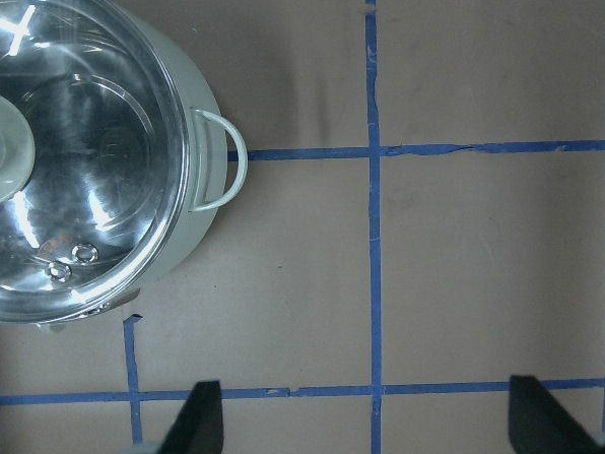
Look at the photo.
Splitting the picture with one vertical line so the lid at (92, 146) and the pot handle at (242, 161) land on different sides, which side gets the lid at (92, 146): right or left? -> Left.
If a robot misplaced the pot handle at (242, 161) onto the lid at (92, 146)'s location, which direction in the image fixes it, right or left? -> Right.
